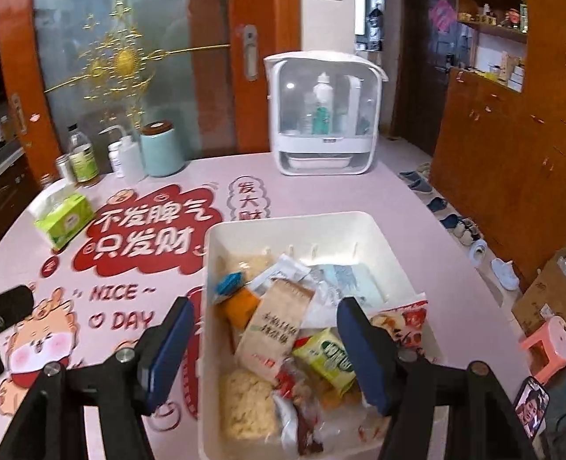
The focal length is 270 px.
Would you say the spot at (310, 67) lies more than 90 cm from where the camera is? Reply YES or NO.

NO

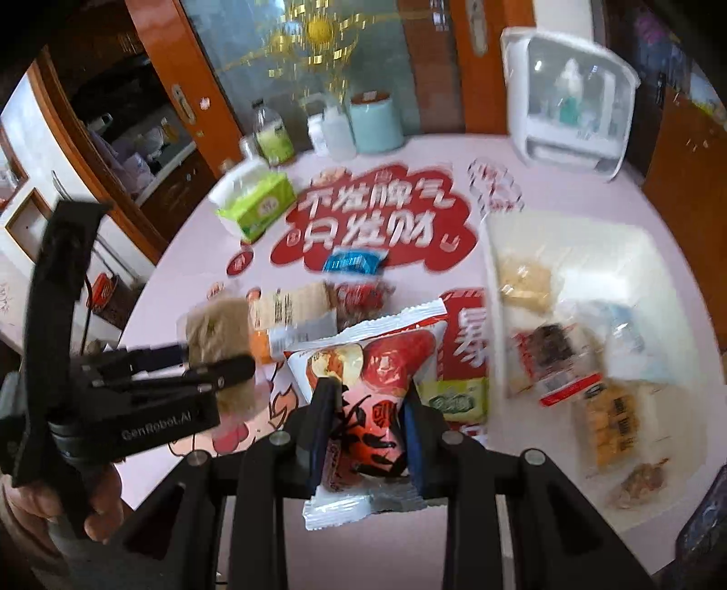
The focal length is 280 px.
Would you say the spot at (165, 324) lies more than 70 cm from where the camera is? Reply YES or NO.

NO

